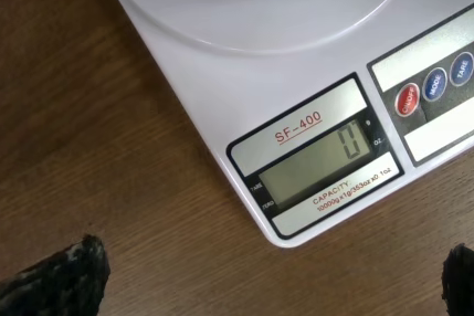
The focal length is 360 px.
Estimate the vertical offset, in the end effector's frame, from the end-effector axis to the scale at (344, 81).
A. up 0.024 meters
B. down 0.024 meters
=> A. up 0.024 meters
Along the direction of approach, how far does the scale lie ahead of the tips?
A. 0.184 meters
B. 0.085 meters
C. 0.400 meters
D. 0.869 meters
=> B. 0.085 meters
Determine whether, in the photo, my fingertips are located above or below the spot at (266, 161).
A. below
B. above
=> A. below
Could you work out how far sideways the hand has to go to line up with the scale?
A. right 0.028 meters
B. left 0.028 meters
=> A. right 0.028 meters
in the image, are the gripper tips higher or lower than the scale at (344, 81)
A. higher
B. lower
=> B. lower
